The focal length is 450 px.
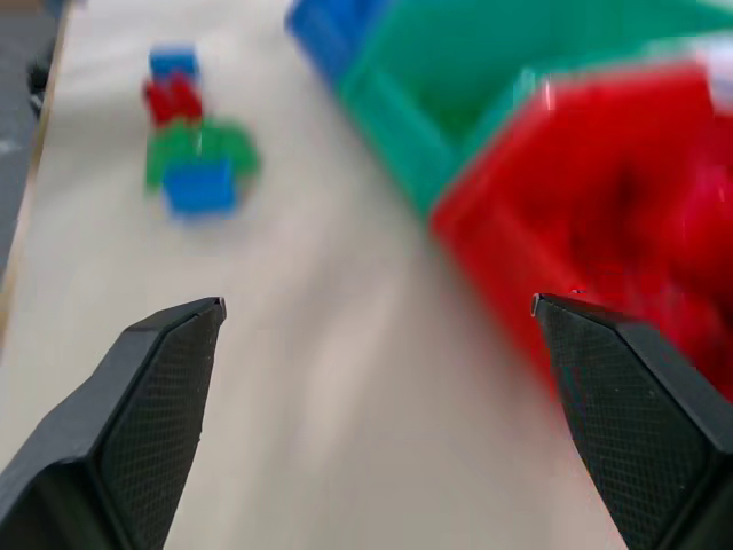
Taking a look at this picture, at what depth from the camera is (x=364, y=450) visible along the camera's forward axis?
150 millimetres

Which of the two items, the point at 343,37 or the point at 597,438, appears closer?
the point at 597,438

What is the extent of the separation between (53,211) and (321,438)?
190 mm

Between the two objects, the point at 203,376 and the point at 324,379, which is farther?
the point at 324,379

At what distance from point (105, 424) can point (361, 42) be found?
240 millimetres

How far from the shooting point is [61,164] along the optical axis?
262 millimetres

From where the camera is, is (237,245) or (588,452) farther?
(237,245)

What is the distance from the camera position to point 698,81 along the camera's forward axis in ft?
0.55

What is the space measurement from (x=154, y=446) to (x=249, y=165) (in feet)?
0.67

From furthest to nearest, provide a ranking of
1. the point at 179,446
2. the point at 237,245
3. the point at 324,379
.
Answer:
the point at 237,245, the point at 324,379, the point at 179,446

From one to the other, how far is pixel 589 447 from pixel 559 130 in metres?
0.12

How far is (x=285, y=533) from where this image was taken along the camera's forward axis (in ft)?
0.43

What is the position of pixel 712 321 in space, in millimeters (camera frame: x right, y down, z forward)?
(117, 16, 149)

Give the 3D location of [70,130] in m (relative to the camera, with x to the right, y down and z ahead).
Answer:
(-0.185, -0.091, 0.289)

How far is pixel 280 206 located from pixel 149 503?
0.609ft

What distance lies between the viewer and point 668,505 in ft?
0.20

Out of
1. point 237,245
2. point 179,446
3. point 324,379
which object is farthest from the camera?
point 237,245

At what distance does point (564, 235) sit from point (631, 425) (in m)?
0.13

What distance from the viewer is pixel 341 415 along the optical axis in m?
0.16

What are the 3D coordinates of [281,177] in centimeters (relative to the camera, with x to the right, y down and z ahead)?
(-4.4, -5.4, 25.4)

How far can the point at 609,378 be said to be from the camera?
7.4 centimetres

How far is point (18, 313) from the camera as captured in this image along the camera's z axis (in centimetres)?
19.1

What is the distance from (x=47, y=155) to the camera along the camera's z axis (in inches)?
10.53
